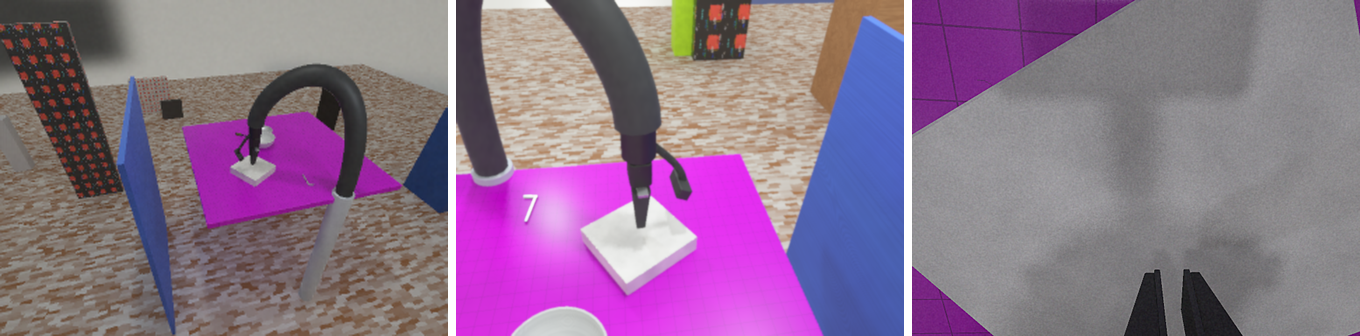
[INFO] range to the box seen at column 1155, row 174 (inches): 3.6
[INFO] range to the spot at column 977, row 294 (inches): 4.3
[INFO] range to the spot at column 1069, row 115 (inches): 3.2
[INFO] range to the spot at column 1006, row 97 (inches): 3.1
